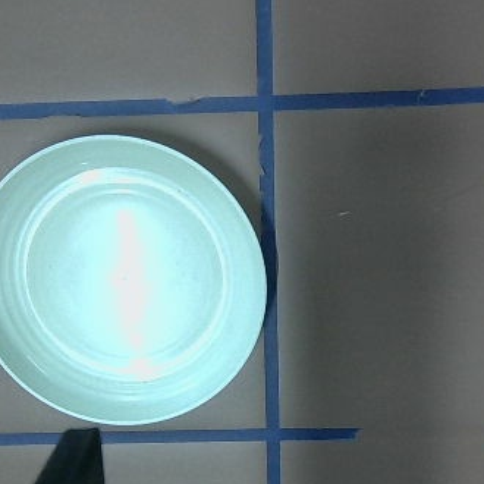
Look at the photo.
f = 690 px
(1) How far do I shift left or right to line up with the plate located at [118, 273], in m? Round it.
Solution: 0.11 m to the left.
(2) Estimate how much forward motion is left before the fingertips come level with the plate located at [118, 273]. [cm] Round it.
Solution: It's 31 cm.
